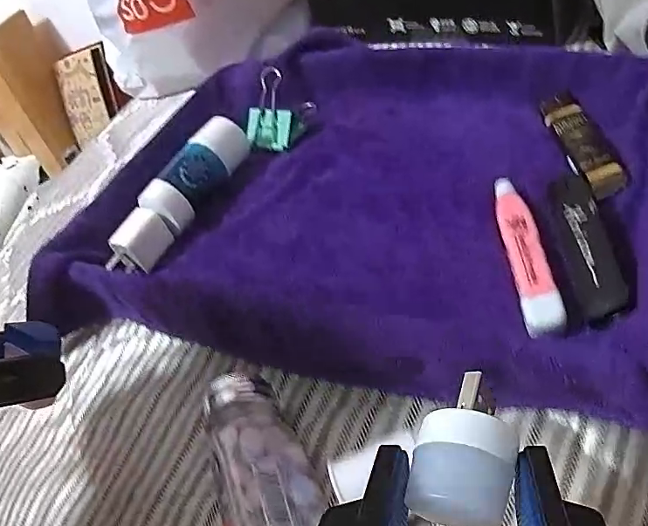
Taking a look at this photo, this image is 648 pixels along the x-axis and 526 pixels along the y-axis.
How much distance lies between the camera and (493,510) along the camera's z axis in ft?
0.331

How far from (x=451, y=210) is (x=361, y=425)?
11.7cm

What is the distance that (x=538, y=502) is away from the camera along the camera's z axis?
84 mm

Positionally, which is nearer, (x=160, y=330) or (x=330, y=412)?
(x=330, y=412)

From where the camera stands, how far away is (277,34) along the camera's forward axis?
0.459m

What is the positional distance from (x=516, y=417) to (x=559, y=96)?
196 millimetres

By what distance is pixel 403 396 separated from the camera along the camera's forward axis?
0.683 feet

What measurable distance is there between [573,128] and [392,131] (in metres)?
0.112

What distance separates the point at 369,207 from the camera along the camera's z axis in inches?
11.21

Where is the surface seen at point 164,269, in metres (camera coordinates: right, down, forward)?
(-0.097, 0.002, 0.315)

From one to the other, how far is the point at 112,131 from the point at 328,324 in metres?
0.430

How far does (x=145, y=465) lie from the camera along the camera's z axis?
233 mm

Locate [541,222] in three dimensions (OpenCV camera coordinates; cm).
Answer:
(10.0, -2.0, 23.5)

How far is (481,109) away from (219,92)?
207 millimetres

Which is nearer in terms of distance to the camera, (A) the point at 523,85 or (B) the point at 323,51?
(A) the point at 523,85

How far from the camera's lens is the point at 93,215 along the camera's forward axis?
1.091 ft

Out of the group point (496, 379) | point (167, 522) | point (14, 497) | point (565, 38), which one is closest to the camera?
point (496, 379)

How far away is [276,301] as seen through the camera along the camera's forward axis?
0.215 metres

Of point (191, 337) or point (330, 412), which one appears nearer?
point (330, 412)

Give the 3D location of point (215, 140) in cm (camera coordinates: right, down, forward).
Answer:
(-7.2, -7.8, 33.4)

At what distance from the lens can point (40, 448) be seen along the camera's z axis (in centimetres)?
26.9

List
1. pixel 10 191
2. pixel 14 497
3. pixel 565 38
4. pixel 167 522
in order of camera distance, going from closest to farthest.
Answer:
pixel 167 522
pixel 14 497
pixel 565 38
pixel 10 191
